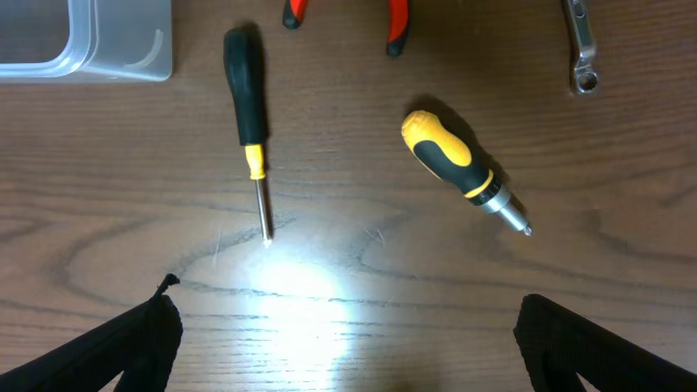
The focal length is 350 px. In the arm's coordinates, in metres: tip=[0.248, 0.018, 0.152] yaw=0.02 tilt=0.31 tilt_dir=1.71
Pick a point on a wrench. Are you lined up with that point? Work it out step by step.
Wrench: at (584, 76)
Spot straight below the gripper: (354, 215)
Error right in the image ≈ 0.151 m
Error up in the image ≈ 0.096 m
Image right, in the arm's axes = (cos(yaw), sin(yaw)) = (cos(0.02), sin(0.02)) = (1.000, 0.020)
Image up, in the arm's axes = (-sin(yaw), cos(yaw)) = (-0.020, 1.000)
Move = error right * image right + error up * image up = 0.151 * (1.000, 0.020) + 0.096 * (-0.020, 1.000) = (0.149, 0.099) m
Goal = tip + move = (0.248, 0.018) + (0.149, 0.099) = (0.397, 0.117) m
Length of the move = sqrt(0.149^2 + 0.099^2) = 0.179 m
Lined up (within 0.02 m)? 0.179 >= 0.02, so no
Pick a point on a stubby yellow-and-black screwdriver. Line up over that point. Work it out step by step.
Stubby yellow-and-black screwdriver: at (449, 158)
Spot straight below the gripper: (354, 215)
Error right in the image ≈ 0.059 m
Error up in the image ≈ 0.042 m
Image right, in the arm's axes = (cos(yaw), sin(yaw)) = (cos(0.02), sin(0.02)) = (1.000, 0.020)
Image up, in the arm's axes = (-sin(yaw), cos(yaw)) = (-0.020, 1.000)
Move = error right * image right + error up * image up = 0.059 * (1.000, 0.020) + 0.042 * (-0.020, 1.000) = (0.058, 0.043) m
Goal = tip + move = (0.248, 0.018) + (0.058, 0.043) = (0.306, 0.061) m
Length of the move = sqrt(0.058^2 + 0.043^2) = 0.072 m
Already lined up (within 0.02 m)? 0.072 >= 0.02, so no
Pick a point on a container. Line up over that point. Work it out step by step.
Container: at (73, 41)
Spot straight below the gripper: (354, 215)
Error right in the image ≈ -0.122 m
Error up in the image ≈ 0.092 m
Image right, in the arm's axes = (cos(yaw), sin(yaw)) = (cos(0.02), sin(0.02)) = (1.000, 0.020)
Image up, in the arm's axes = (-sin(yaw), cos(yaw)) = (-0.020, 1.000)
Move = error right * image right + error up * image up = -0.122 * (1.000, 0.020) + 0.092 * (-0.020, 1.000) = (-0.124, 0.090) m
Goal = tip + move = (0.248, 0.018) + (-0.124, 0.090) = (0.124, 0.108) m
Length of the move = sqrt((-0.124)^2 + 0.090^2) = 0.153 m
Already lined up (within 0.02 m)? 0.153 >= 0.02, so no
